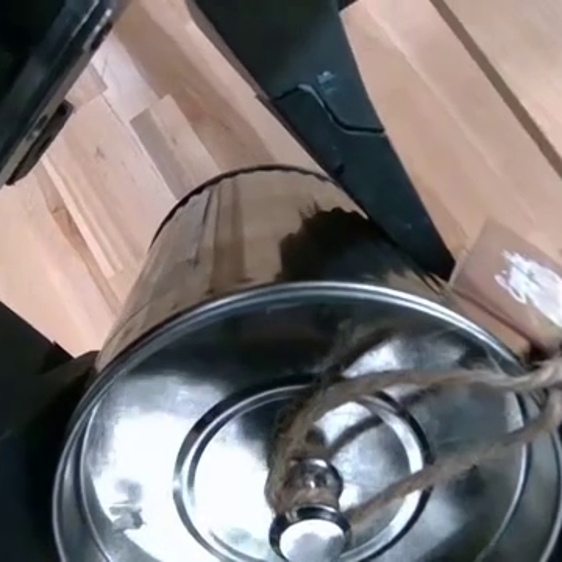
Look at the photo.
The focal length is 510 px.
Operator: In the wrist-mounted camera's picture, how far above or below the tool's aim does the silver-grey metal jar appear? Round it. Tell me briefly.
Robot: Move 3 cm up.
